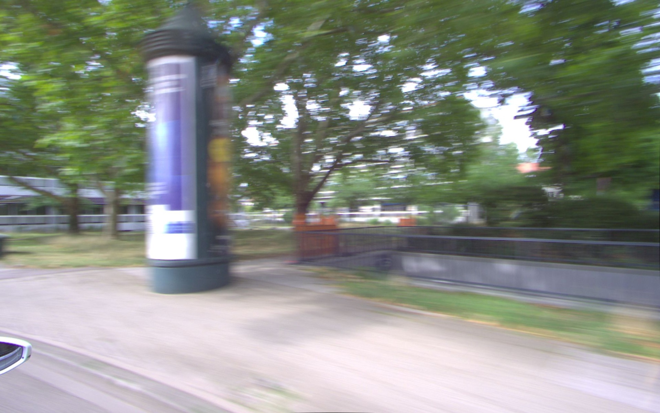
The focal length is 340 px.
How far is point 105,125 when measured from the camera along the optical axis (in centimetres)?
736

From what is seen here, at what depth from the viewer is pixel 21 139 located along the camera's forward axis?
21.1m

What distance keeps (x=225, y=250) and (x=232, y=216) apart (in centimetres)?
70

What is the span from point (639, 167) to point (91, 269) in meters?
26.8

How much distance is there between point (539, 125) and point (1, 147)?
3128cm

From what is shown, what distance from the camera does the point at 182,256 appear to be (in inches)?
231

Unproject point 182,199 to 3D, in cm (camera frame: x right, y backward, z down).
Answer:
(-257, -586, -23)

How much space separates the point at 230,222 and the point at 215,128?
5.56 feet

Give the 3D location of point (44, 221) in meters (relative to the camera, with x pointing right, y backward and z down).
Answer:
(-29.88, -35.22, 0.92)

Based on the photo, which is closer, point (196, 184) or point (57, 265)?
point (196, 184)

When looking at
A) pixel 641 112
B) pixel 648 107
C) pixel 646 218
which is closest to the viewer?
pixel 648 107

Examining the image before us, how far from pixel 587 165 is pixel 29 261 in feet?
62.2

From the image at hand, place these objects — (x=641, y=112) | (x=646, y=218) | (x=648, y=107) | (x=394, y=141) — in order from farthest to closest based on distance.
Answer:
(x=394, y=141)
(x=646, y=218)
(x=641, y=112)
(x=648, y=107)

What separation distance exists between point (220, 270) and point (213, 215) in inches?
37.6

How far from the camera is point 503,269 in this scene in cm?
962

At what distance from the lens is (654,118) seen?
773 cm

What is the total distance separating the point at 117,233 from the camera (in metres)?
16.9

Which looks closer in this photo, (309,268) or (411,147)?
(309,268)

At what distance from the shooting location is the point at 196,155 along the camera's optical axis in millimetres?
5906

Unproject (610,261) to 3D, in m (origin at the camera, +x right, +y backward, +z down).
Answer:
(7.58, -9.15, 1.27)

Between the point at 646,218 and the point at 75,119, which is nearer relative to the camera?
the point at 75,119

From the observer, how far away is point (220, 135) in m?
6.24

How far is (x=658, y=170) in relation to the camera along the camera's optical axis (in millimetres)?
18242
